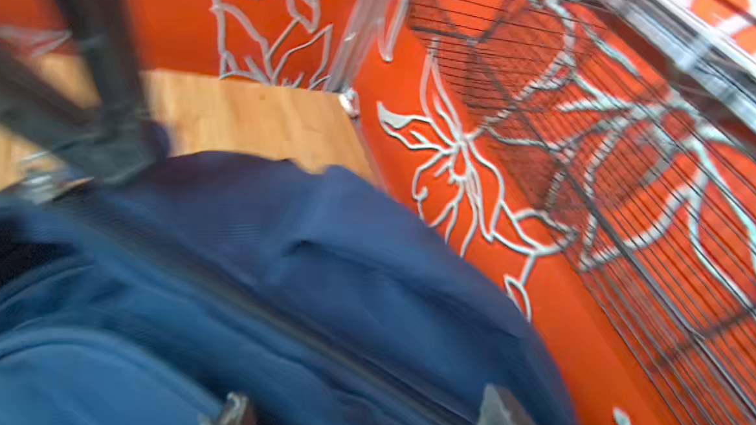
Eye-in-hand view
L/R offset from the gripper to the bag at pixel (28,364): left 9.6 cm
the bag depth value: 12.4 cm
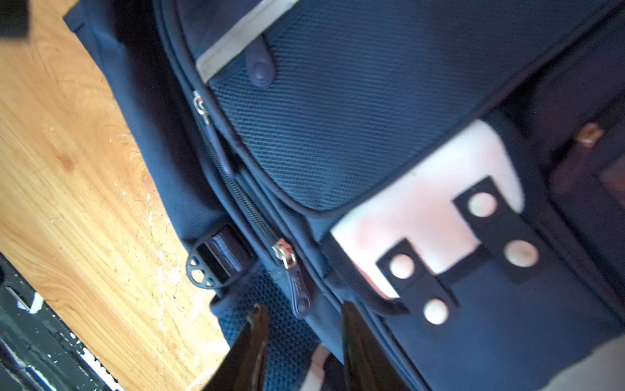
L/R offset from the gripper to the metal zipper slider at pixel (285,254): left 1.1 cm
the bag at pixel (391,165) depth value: 12.5 cm
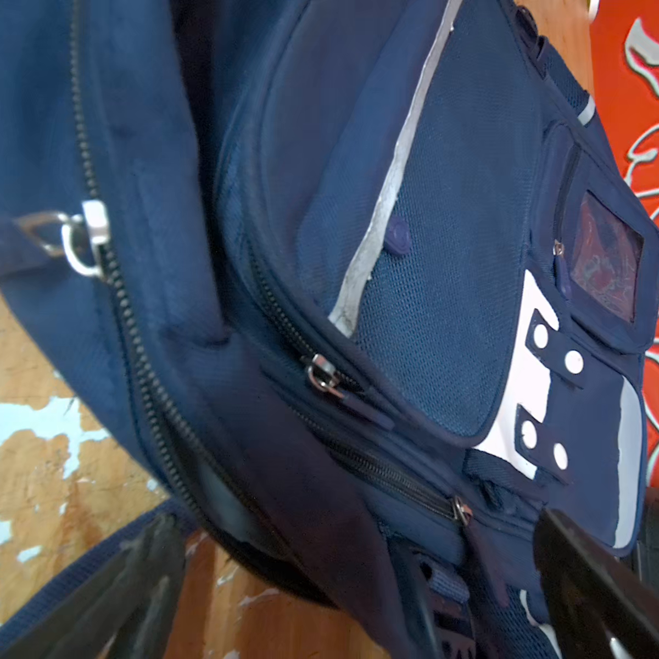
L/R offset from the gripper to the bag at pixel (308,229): left 1.5 cm
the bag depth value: 11.7 cm
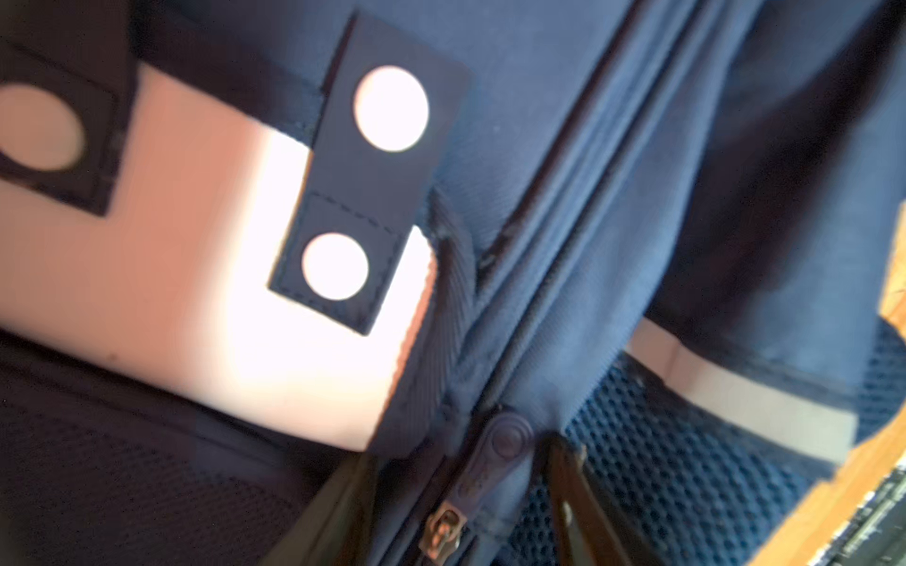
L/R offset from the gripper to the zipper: right 1.6 cm
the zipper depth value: 8.5 cm
